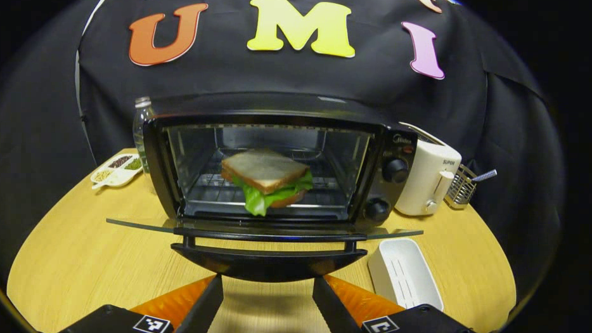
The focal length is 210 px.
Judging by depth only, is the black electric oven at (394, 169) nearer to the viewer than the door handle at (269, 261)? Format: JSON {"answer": false}
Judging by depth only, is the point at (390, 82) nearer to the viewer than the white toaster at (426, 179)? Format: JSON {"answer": false}
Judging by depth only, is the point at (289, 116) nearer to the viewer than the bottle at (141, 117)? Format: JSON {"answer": true}
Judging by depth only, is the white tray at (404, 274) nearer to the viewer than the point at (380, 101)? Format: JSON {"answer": true}
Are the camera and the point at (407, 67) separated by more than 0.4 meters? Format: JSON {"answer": true}
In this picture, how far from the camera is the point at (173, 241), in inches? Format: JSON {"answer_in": 9.3}
